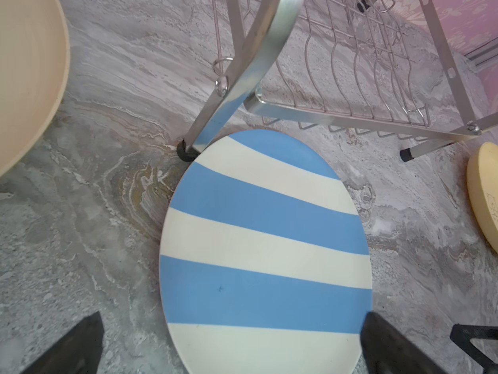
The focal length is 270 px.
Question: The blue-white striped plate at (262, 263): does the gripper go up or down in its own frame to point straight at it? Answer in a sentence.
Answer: Shift down.

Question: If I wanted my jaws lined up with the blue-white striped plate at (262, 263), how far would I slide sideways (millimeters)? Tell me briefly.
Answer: Should be 26 millimeters to the right.

